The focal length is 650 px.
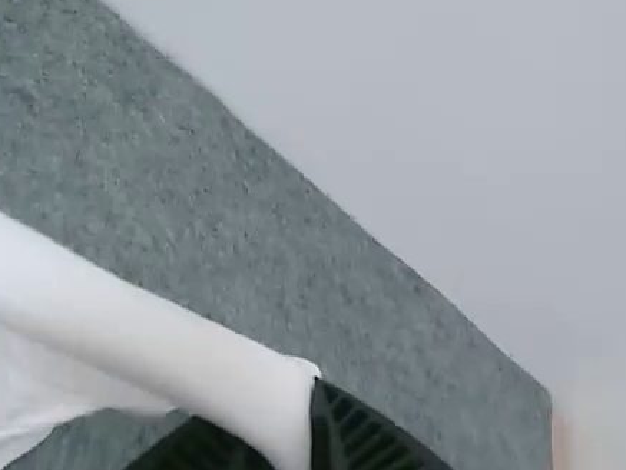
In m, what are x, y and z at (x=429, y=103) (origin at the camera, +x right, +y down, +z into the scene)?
(0.069, -0.078, 0.390)

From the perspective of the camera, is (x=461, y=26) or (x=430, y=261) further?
(x=430, y=261)

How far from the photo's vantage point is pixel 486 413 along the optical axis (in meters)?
0.47

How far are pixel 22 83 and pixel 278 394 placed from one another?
258 mm

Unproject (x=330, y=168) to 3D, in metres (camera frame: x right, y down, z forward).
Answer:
(0.012, -0.045, 0.438)

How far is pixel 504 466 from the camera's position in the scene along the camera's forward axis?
0.46 metres

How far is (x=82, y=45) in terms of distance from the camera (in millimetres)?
352

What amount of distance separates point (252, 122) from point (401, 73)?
100 millimetres

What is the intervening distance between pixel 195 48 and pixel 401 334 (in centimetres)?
22.6

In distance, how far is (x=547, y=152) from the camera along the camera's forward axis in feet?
1.29

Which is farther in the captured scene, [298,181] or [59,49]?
[298,181]

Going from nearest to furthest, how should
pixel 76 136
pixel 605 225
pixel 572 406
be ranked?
pixel 76 136
pixel 605 225
pixel 572 406

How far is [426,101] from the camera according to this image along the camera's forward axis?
1.277 ft

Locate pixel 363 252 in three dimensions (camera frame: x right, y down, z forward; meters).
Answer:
(0.035, 0.012, 0.449)

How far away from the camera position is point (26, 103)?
311 mm

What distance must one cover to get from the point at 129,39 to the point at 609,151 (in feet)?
0.93

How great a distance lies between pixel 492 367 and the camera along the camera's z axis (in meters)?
0.51

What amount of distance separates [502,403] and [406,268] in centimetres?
13.0

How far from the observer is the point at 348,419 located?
0.11 meters

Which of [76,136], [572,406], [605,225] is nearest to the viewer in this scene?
[76,136]

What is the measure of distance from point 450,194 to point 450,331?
0.367ft

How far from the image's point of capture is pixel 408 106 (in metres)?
0.40

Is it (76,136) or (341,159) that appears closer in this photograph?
(76,136)
